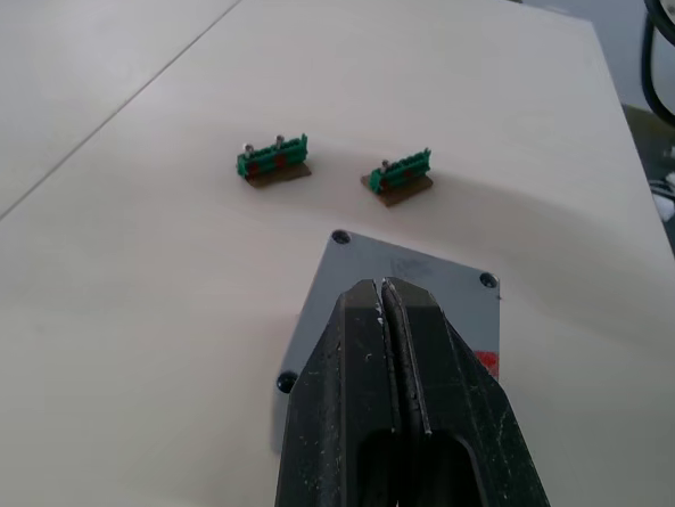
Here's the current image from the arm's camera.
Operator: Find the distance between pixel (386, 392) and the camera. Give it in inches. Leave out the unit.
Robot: 2.5
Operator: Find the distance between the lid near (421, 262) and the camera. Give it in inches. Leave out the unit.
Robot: 7.2
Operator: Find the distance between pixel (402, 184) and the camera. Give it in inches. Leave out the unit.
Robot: 11.9
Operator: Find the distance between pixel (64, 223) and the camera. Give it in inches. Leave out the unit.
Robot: 9.6
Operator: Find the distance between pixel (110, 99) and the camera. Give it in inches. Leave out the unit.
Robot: 12.7
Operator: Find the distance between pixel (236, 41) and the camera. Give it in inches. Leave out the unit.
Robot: 16.1
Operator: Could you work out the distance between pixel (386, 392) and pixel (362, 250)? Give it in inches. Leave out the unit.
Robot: 4.9
